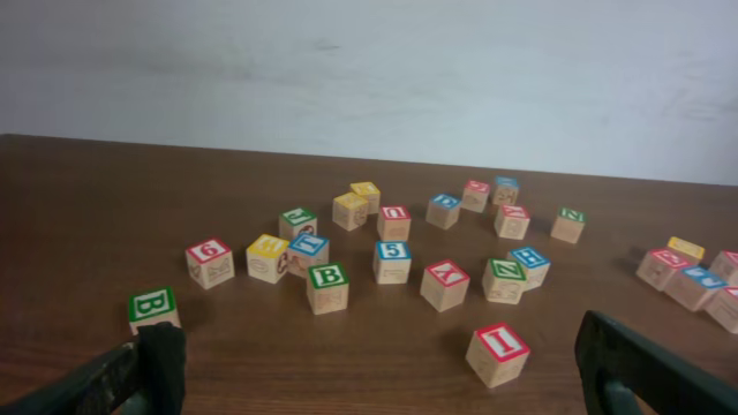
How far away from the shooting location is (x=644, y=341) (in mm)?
72

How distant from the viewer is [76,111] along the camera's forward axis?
568 millimetres

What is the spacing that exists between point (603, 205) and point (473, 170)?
198mm

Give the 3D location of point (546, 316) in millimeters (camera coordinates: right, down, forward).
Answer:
(164, 101, 346)

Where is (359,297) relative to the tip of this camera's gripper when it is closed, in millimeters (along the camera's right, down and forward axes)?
(-9, 49, 250)

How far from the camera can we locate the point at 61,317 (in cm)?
29.8

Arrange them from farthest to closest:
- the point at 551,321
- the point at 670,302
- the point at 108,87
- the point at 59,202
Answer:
the point at 108,87
the point at 59,202
the point at 670,302
the point at 551,321

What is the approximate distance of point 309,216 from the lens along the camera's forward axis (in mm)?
405

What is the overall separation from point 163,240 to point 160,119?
0.273 meters

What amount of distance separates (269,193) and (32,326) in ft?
0.889

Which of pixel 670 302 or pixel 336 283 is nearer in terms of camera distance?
pixel 336 283

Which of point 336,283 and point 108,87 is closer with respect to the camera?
point 336,283

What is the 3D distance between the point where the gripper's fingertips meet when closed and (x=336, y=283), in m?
0.226

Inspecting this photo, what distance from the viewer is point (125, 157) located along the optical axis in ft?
1.818

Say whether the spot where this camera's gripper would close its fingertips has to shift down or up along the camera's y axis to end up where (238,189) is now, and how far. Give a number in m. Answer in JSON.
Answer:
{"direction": "up", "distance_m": 0.058}

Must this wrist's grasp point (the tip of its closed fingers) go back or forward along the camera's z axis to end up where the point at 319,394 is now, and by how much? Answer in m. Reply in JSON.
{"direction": "forward", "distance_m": 0.166}

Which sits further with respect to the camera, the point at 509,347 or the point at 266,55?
the point at 266,55

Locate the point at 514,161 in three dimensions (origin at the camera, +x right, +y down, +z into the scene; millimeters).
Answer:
(246, -79, 634)

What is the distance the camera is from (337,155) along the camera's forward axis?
618mm

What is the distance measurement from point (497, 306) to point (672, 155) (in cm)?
52.3

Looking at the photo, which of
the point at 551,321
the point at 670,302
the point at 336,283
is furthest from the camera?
the point at 670,302

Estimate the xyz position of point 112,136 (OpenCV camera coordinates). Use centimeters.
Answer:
(-40.9, -11.4, 58.9)

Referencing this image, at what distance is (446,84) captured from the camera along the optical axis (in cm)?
56.5

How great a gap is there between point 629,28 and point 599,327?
623 millimetres

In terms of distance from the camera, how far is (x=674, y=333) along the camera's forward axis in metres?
0.341

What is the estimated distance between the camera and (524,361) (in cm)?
27.7

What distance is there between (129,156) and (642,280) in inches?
27.39
